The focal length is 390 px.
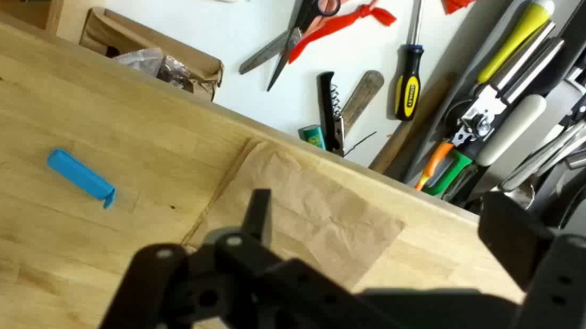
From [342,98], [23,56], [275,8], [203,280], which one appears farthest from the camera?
[342,98]

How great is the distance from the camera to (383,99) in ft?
1.687

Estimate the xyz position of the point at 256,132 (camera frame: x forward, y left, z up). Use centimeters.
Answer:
(31.8, 3.0, 2.6)

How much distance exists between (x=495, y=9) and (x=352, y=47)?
0.180 metres

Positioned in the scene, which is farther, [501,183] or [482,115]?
[501,183]

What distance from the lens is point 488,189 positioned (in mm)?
546

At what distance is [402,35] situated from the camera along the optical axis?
48.0 centimetres

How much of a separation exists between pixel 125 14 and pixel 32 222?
0.873 feet

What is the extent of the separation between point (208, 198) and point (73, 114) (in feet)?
0.406

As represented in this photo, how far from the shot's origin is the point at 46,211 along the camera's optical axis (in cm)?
34.2

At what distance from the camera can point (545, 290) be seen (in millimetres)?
86

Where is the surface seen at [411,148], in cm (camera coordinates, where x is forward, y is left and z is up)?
(53.1, -16.4, 2.2)

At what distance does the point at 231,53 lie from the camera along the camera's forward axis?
1.608 ft

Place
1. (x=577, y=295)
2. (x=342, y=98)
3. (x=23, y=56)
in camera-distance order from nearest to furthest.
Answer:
1. (x=577, y=295)
2. (x=23, y=56)
3. (x=342, y=98)

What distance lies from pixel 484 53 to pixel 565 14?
11.0cm

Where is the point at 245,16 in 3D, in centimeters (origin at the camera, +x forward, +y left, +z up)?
(47.1, 5.7, 17.9)

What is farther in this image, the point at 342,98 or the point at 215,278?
the point at 342,98

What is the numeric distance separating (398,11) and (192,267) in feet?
1.461

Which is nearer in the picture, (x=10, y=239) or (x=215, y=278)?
(x=215, y=278)

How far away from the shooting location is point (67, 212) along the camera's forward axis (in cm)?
34.3

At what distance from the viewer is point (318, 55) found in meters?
0.489

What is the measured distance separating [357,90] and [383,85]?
0.034 meters

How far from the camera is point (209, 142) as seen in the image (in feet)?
1.046
